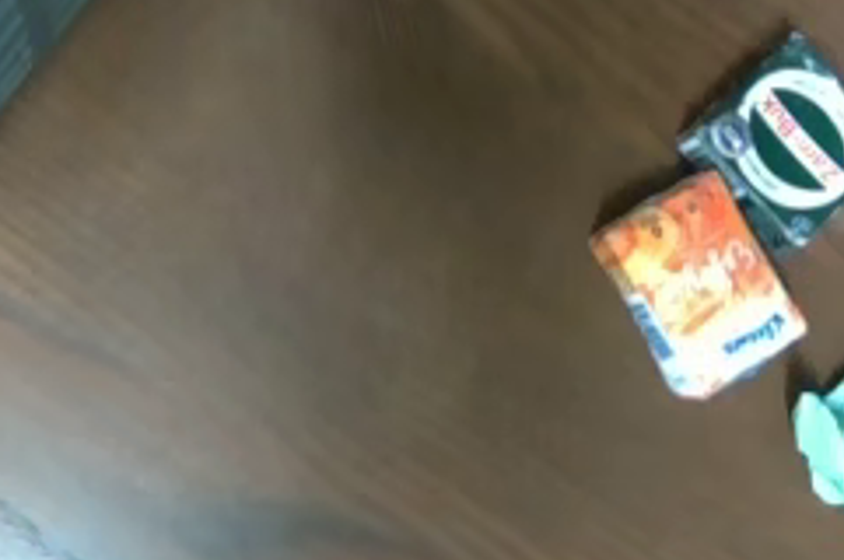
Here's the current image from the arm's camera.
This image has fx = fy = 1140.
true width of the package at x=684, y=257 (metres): 0.054
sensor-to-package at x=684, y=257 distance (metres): 0.430
